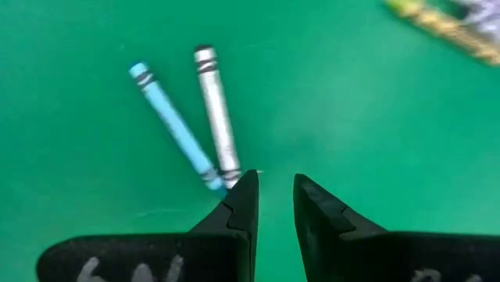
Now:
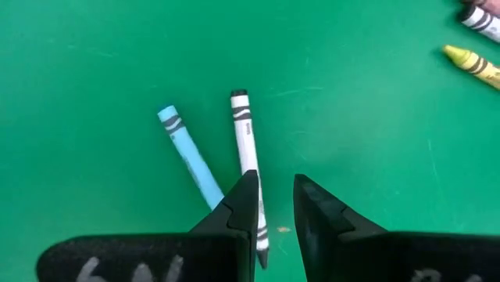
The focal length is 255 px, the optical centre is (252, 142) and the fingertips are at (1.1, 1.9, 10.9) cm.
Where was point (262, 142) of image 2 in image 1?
[229, 95]
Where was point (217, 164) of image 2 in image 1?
[188, 115]
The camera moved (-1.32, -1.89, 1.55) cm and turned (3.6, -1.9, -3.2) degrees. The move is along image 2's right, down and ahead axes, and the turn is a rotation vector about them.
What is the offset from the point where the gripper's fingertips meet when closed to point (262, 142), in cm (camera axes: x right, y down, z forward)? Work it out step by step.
Match in image 1: (229, 95)
Lens distortion: small
With the camera's turn undone = (229, 95) rotated by (-3.6, 1.9, 3.2) degrees = (240, 111)
Shift in y = 111 - 142 = -31 px
Pixels from centre = 111 - 142 = -31 px
Depth = (focal length * move down - pixels from centre * move ahead) / shift = (255 * (-1.89) - (-31) * 1.55) / (-31) = (-481.95 - (-48.05)) / (-31) = -433.9 / (-31) = 14.0 cm
Right of the camera = (x - centre x) * depth / focal length = (262 - 252) * 14.0 / 255 = 0.5 cm
Down from the camera = (y - centre y) * depth / focal length = (142 - 142) * 14.0 / 255 = 0.0 cm
Offset = (right, down, depth) - fingertips = (0.5, 0.0, 14.0) - (1.1, 1.9, 10.9) = (-0.6, -1.9, 3.1) cm
Between the fingers? no
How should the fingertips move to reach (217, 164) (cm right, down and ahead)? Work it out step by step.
Match in image 1: (188, 115)
Lens distortion: small
With the camera's turn undone = (188, 115) rotated by (-3.6, 1.9, 3.2) degrees = (198, 128)
Shift in y = 128 - 164 = -36 px
Pixels from centre = 128 - 142 = -14 px
Depth = (focal length * move down - pixels from centre * move ahead) / shift = (255 * (-1.89) - (-14) * 1.55) / (-36) = (-481.95 - (-21.7)) / (-36) = -460.25 / (-36) = 12.8 cm
Right of the camera = (x - centre x) * depth / focal length = (217 - 252) * 12.8 / 255 = -1.8 cm
Down from the camera = (y - centre y) * depth / focal length = (164 - 142) * 12.8 / 255 = 1.1 cm
Offset = (right, down, depth) - fingertips = (-1.8, 1.1, 12.8) - (1.1, 1.9, 10.9) = (-2.9, -0.8, 1.9) cm
Between the fingers? no
